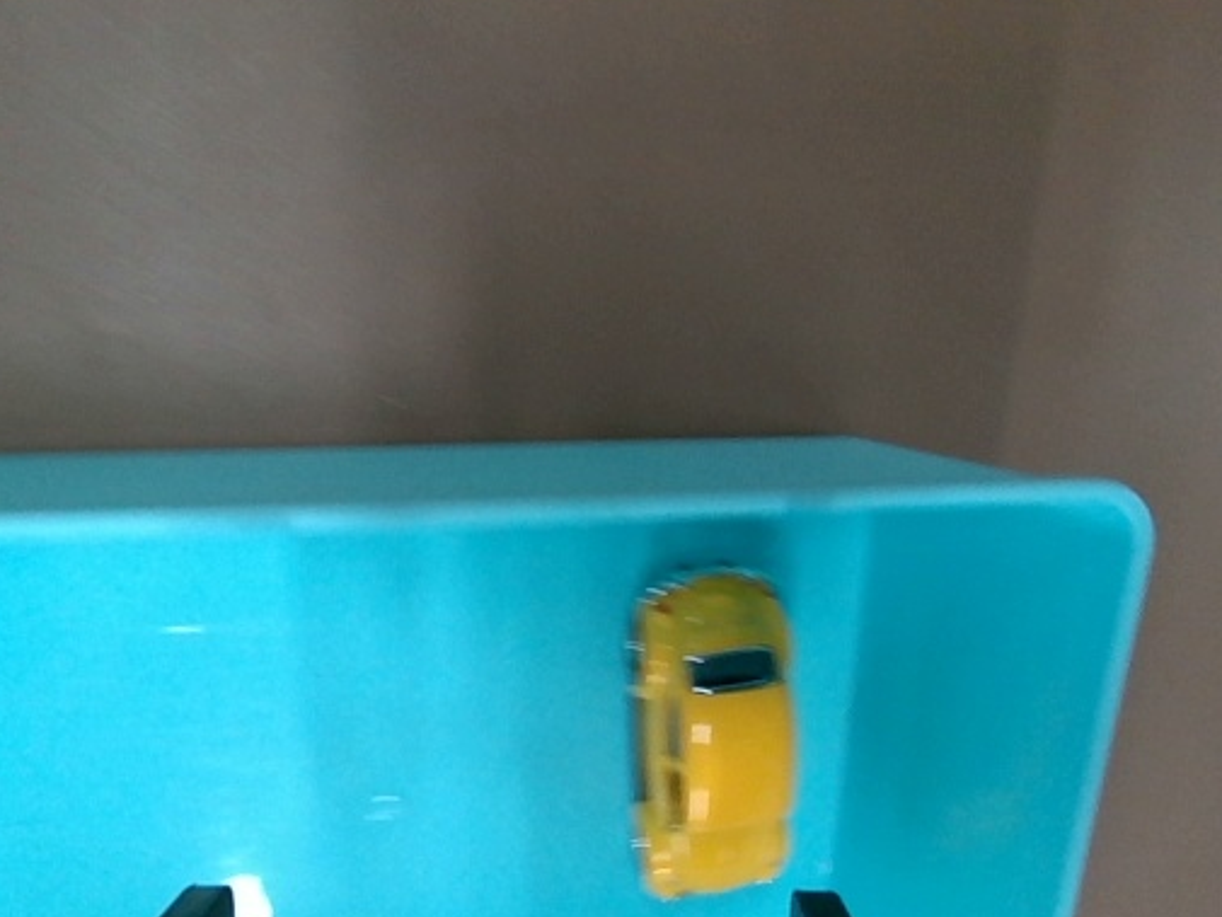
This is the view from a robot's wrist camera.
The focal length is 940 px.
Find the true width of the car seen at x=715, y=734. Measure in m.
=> Around 0.045 m.
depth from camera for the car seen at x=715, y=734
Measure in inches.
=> Around 10.2 in.
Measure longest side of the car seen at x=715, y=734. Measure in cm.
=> Around 9.7 cm.
